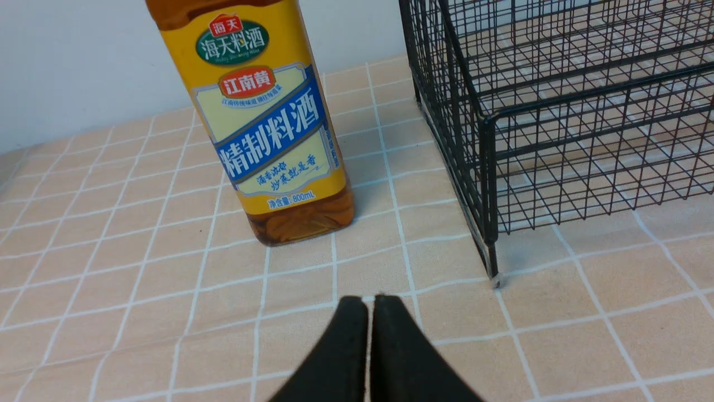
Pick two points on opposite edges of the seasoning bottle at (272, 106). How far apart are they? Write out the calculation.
Actual size ~ 7.8 cm
Opposite edges: (204, 126), (323, 92)
Apparent size = sqrt((323 - 204)**2 + (126 - 92)**2) = 124 px
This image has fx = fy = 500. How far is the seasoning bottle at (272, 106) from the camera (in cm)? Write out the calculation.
Distance from the camera = focal length * actual size / apparent size = 500 * 7.8 / 124 = 31.5 cm
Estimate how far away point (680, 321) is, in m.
0.285
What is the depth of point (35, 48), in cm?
51.5
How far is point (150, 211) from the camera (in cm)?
45.5
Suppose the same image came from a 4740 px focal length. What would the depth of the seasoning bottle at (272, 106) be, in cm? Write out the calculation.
Distance from the camera = focal length * actual size / apparent size = 4740 * 7.8 / 124 = 298.2 cm
